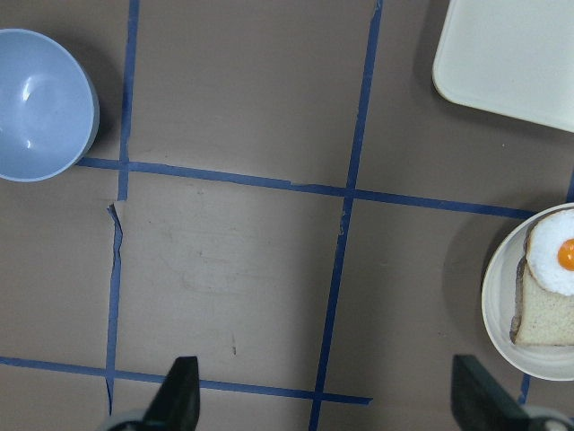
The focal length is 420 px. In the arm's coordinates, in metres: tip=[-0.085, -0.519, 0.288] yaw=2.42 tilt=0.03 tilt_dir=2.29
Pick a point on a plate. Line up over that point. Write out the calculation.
Plate: pixel (544, 363)
Spot straight below the gripper: (296, 238)
Offset right in the picture ≈ 0.277 m
Offset up in the picture ≈ -0.145 m
Picture right, in the arm's axes = (cos(yaw), sin(yaw)) = (cos(2.42), sin(2.42)) = (-0.751, 0.661)
Picture up, in the arm's axes = (-sin(yaw), cos(yaw)) = (-0.661, -0.751)
Move = offset right × picture right + offset up × picture up = 0.277 × (-0.751, 0.661) + (-0.145) × (-0.661, -0.751) = (-0.112, 0.292) m
Goal = tip + move = (-0.085, -0.519) + (-0.112, 0.292) = (-0.197, -0.227) m
Distance to move = √((-0.112)² + 0.292²) = 0.313 m
Lined up before the move (within 0.02 m)? 0.313 ≥ 0.02, so no
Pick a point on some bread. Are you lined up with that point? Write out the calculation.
Bread: pixel (543, 321)
Spot straight below the gripper: (296, 238)
Offset right in the picture ≈ 0.269 m
Offset up in the picture ≈ -0.095 m
Picture right, in the arm's axes = (cos(yaw), sin(yaw)) = (cos(2.42), sin(2.42)) = (-0.751, 0.661)
Picture up, in the arm's axes = (-sin(yaw), cos(yaw)) = (-0.661, -0.751)
Move = offset right × picture right + offset up × picture up = 0.269 × (-0.751, 0.661) + (-0.095) × (-0.661, -0.751) = (-0.139, 0.249) m
Goal = tip + move = (-0.085, -0.519) + (-0.139, 0.249) = (-0.224, -0.270) m
Distance to move = √((-0.139)² + 0.249²) = 0.285 m
Lined up (within 0.02 m)? 0.285 ≥ 0.02, so no
